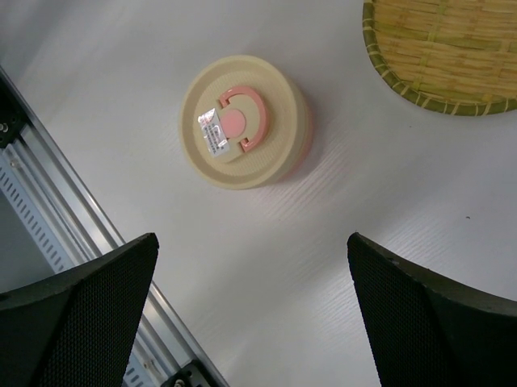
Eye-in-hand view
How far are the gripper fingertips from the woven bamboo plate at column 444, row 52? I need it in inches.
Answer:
10
